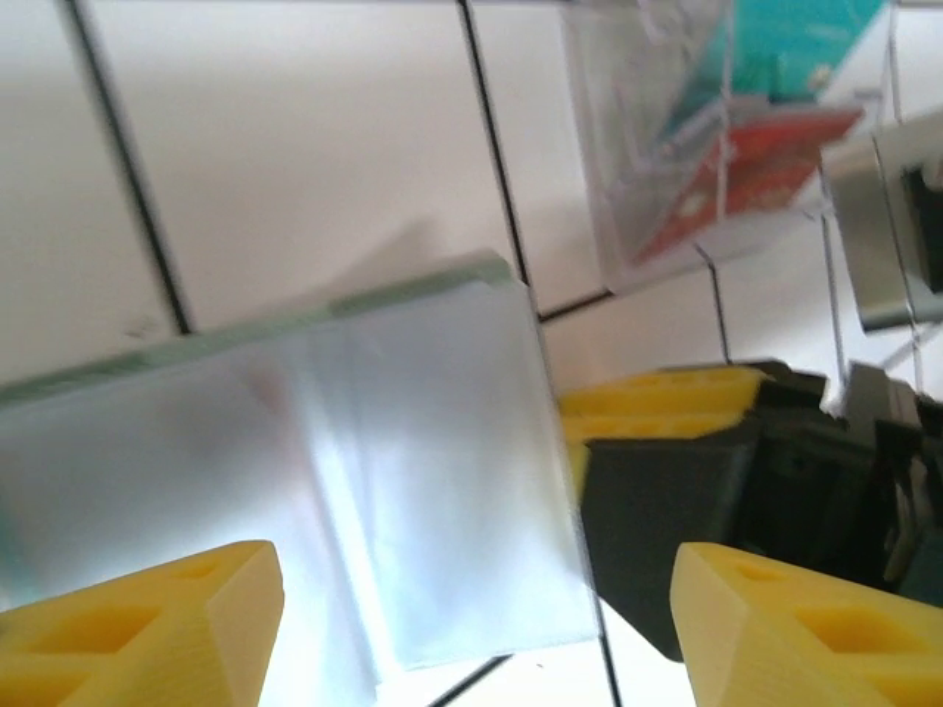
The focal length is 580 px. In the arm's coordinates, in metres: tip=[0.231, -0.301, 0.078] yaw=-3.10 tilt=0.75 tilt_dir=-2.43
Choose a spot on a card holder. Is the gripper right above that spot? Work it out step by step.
Card holder: at (398, 472)
Spot straight below the gripper: (323, 488)
Gap right in the image ≈ 0.019 m
Gap up in the image ≈ 0.002 m
Image right, in the arm's axes = (cos(yaw), sin(yaw)) = (cos(-3.10), sin(-3.10)) = (-0.999, -0.042)
Image up, in the arm's axes = (-sin(yaw), cos(yaw)) = (0.042, -0.999)
Move = gap right * image right + gap up * image up = 0.019 * (-0.999, -0.042) + 0.002 * (0.042, -0.999) = (-0.019, -0.003) m
Goal = tip + move = (0.231, -0.301) + (-0.019, -0.003) = (0.212, -0.304) m
Distance to move = sqrt((-0.019)^2 + (-0.003)^2) = 0.019 m
Lined up (within 0.02 m)? 0.019 < 0.02, so yes
